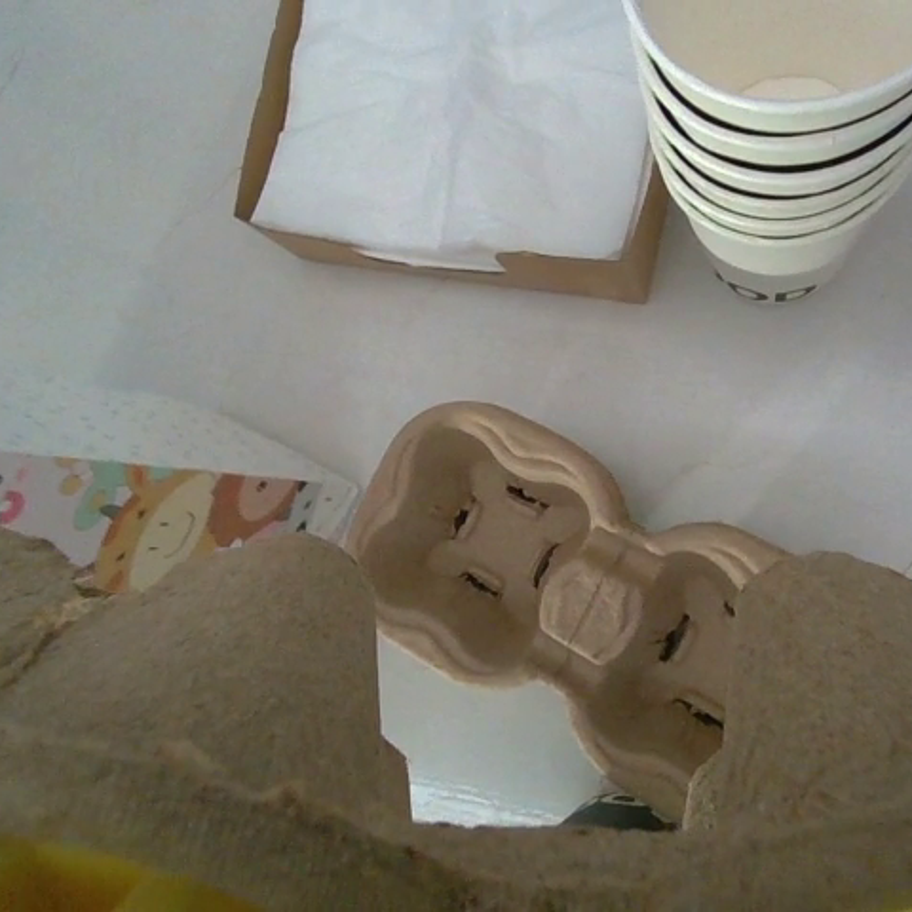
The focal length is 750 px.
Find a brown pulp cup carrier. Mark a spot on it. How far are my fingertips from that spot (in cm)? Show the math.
Where the fingertips would meet: at (556, 723), depth ~ 9.4 cm
Brown pulp cup carrier: at (500, 550), depth ~ 33.3 cm
Ahead = object depth - fingertip depth = 33.3 - 9.4 = 23.9 cm
Right of the fingertips ~ -2.1 cm
Down from the fingertips ~ 0.8 cm
Distance = sqrt(ahead**2 + right**2 + down**2) = sqrt(23.9**2 + (-2.1)**2 + 0.8**2) = 24.0 cm
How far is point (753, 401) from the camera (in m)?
0.349
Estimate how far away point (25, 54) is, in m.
0.503
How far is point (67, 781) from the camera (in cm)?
5.8
